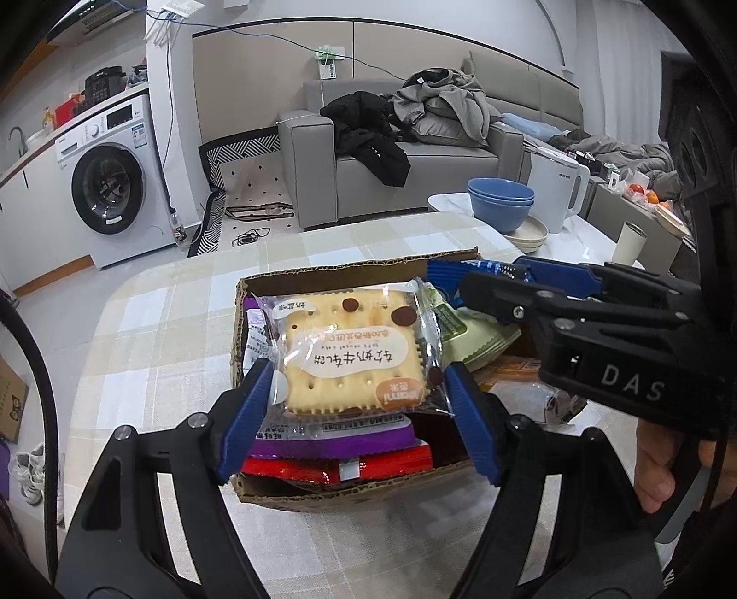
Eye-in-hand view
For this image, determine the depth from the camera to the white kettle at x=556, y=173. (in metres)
0.716 metres.
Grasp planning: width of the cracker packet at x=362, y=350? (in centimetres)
7.7 centimetres.
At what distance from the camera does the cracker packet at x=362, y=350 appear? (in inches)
5.1 inches.
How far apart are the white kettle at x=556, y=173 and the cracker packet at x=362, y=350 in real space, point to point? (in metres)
0.974 metres.
